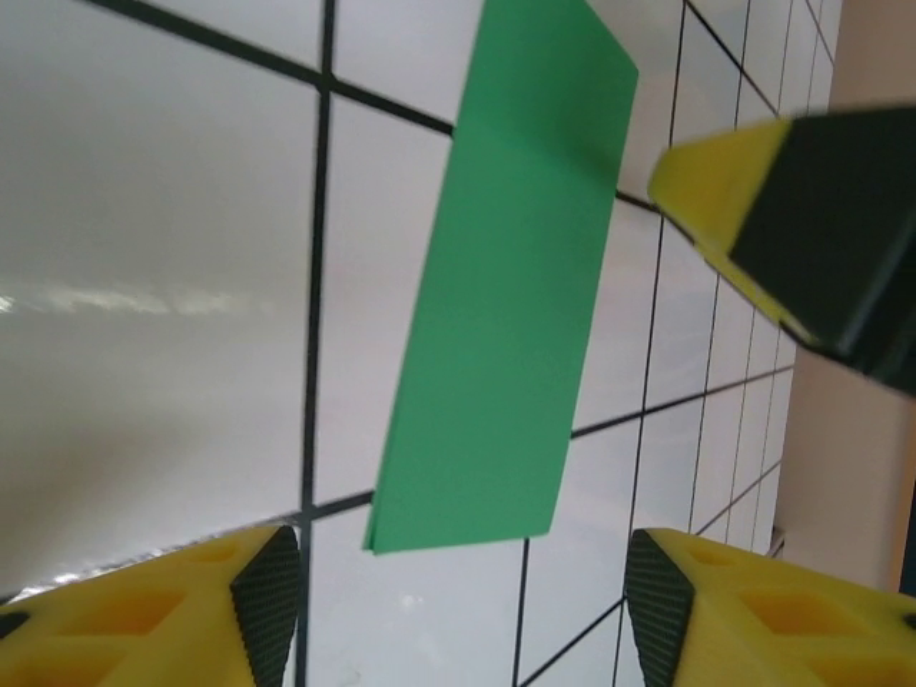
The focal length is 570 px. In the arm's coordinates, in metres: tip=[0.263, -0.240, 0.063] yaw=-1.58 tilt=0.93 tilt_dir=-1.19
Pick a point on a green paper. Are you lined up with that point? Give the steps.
Green paper: at (484, 407)
Spot straight below the gripper: (275, 474)
Error right in the picture ≈ 0.076 m
Error up in the picture ≈ 0.001 m
Picture right, in the arm's axes = (cos(yaw), sin(yaw)) = (cos(-1.58), sin(-1.58)) = (-0.009, -1.000)
Picture up, in the arm's axes = (-sin(yaw), cos(yaw)) = (1.000, -0.009)
Move = error right × picture right + error up × picture up = 0.076 × (-0.009, -1.000) + 0.001 × (1.000, -0.009) = (0.000, -0.076) m
Goal = tip + move = (0.263, -0.240) + (0.000, -0.076) = (0.263, -0.316) m
Length of the move = √(0.000² + (-0.076)²) = 0.076 m
Lined up (within 0.02 m)? 0.076 ≥ 0.02, so no
